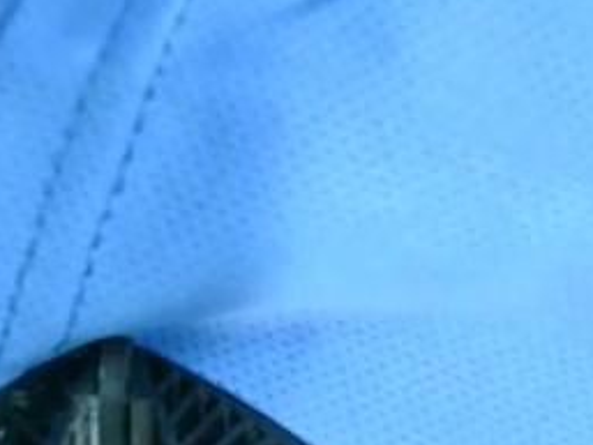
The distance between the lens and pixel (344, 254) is 14 cm.
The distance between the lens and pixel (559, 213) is 15 cm.
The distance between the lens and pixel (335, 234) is 14 cm.
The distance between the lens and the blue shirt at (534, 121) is 14 cm.
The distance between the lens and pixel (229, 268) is 13 cm.
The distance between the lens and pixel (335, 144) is 13 cm.
